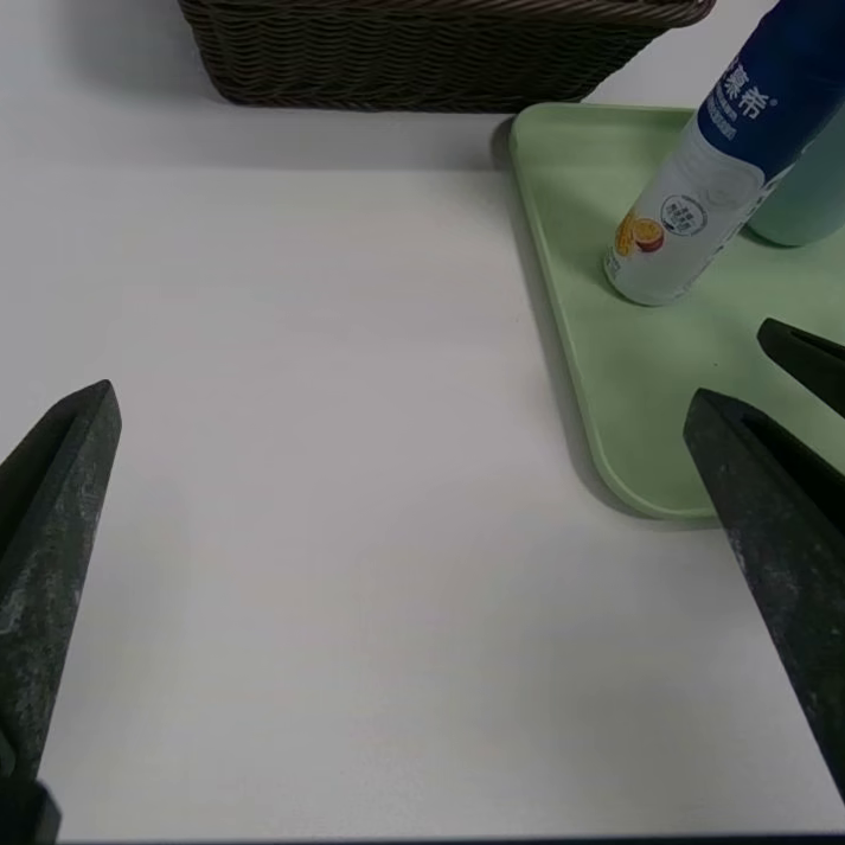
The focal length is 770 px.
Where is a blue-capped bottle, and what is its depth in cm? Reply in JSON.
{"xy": [800, 66], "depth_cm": 28.8}
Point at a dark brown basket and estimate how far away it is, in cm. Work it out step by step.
Position in the image: (346, 55)
Opposite edges: (202, 56), (633, 56)
Size in pixels = 633 - 202 = 431 px
Actual size ≈ 23.9 cm
Distance = focal length × actual size / size in pixels = 770 × 23.9 / 431 = 42.7 cm
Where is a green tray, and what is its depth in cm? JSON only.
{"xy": [647, 353], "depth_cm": 40.1}
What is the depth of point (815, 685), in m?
0.093
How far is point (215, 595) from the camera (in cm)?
31.6
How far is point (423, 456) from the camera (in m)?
0.357
